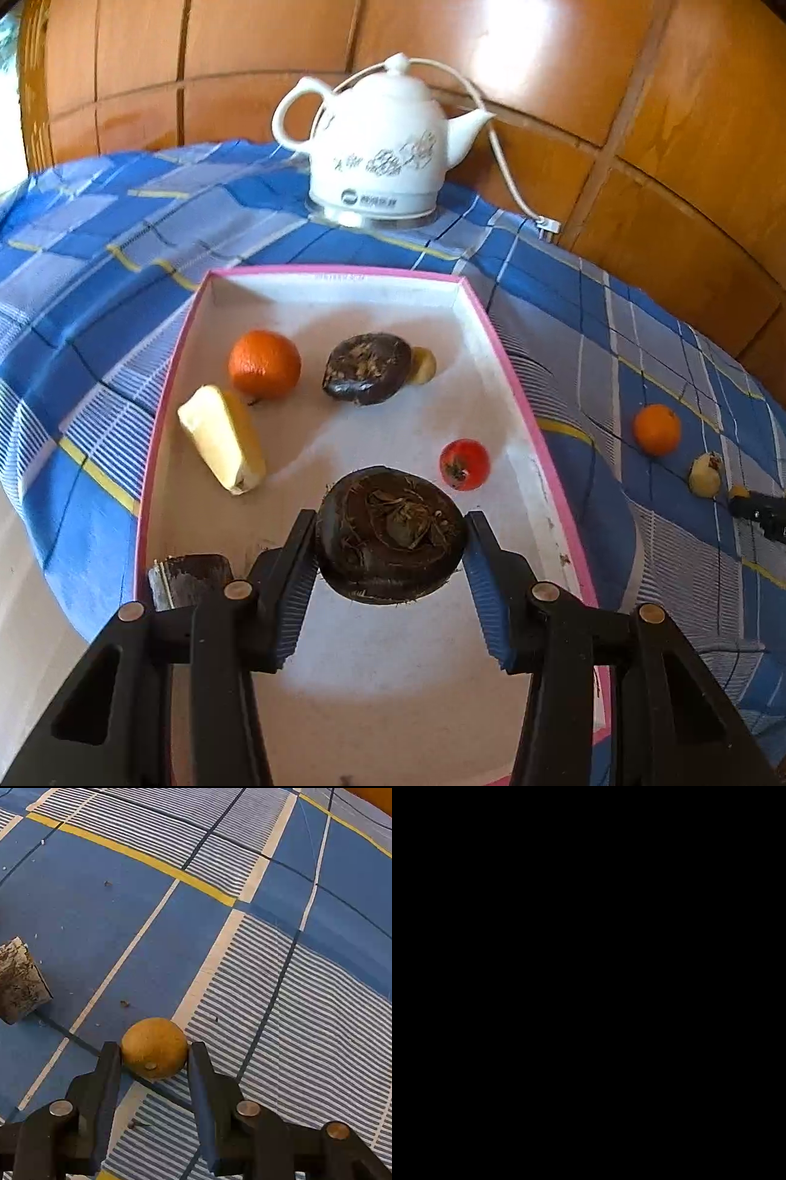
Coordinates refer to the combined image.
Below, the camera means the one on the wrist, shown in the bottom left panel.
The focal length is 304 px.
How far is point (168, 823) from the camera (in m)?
0.194
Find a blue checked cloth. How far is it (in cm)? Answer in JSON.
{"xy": [259, 847], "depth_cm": 18.8}
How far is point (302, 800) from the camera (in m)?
0.219
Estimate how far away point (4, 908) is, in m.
0.162
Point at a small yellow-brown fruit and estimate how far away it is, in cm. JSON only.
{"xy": [155, 1042], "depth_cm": 11.5}
